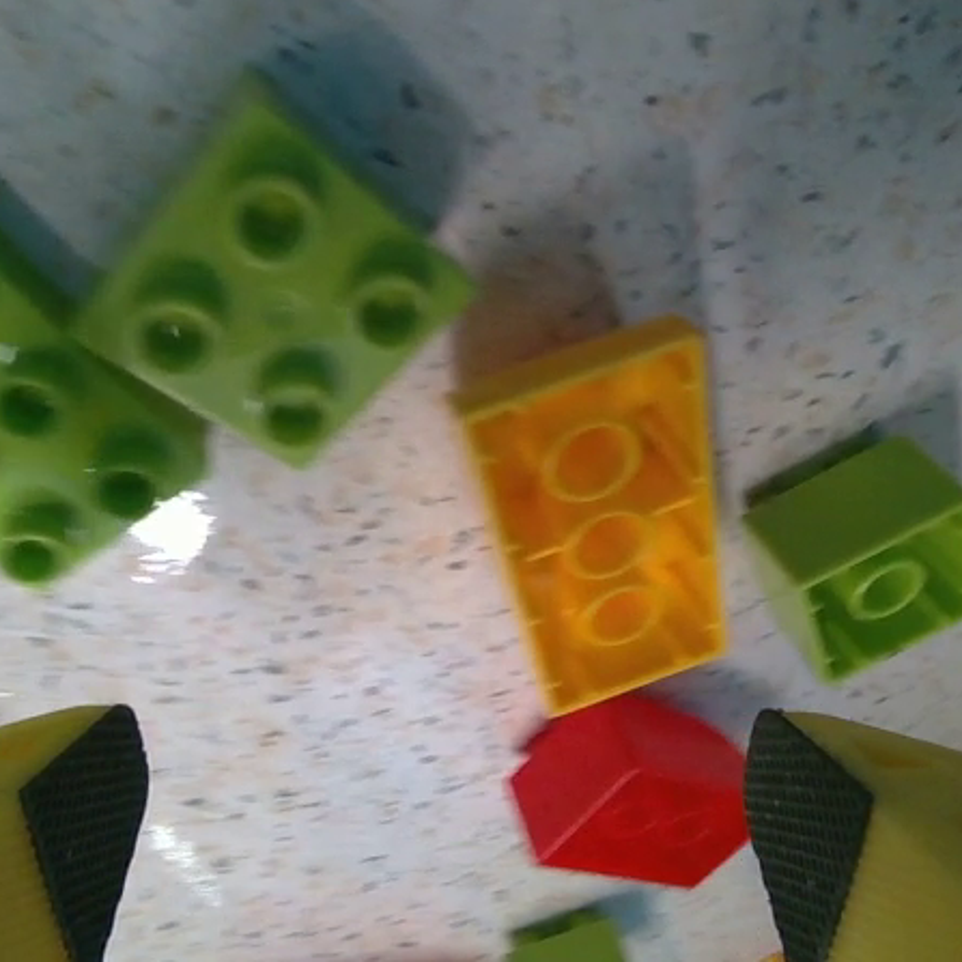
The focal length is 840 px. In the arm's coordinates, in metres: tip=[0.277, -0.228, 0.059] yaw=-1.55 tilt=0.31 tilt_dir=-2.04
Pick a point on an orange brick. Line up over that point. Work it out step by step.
Orange brick: at (595, 521)
Spot straight below the gripper: (362, 492)
Gap right in the picture ≈ 0.029 m
Gap up in the picture ≈ 0.005 m (measured in the arm's xy plane; from this camera angle, the point appears below the landing spot)
Picture right, in the arm's axes = (cos(yaw), sin(yaw)) = (cos(-1.55), sin(-1.55)) = (0.021, -1.000)
Picture up, in the arm's axes = (-sin(yaw), cos(yaw)) = (1.000, 0.021)
Move = gap right · picture right + gap up · picture up = 0.029 · (0.021, -1.000) + 0.005 · (1.000, 0.021) = (0.006, -0.029) m
New position = tip + move = (0.277, -0.228) + (0.006, -0.029) = (0.283, -0.257) m
Distance to move = √(0.006² + (-0.029)²) = 0.030 m
Lined up before moving (within 0.02 m)? 0.030 ≥ 0.02, so no
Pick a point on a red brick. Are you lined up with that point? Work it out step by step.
Red brick: at (627, 790)
Spot straight below the gripper: (362, 492)
Gap right in the picture ≈ 0.042 m
Gap up in the picture ≈ -0.061 m
Picture right, in the arm's axes = (cos(yaw), sin(yaw)) = (cos(-1.55), sin(-1.55)) = (0.021, -1.000)
Picture up, in the arm's axes = (-sin(yaw), cos(yaw)) = (1.000, 0.021)
Move = gap right · picture right + gap up · picture up = 0.042 · (0.021, -1.000) + (-0.061) · (1.000, 0.021) = (-0.060, -0.043) m
New position = tip + move = (0.277, -0.228) + (-0.060, -0.043) = (0.217, -0.271) m
Distance to move = √((-0.060)² + (-0.043)²) = 0.074 m
Lined up (within 0.02 m)? 0.074 ≥ 0.02, so no
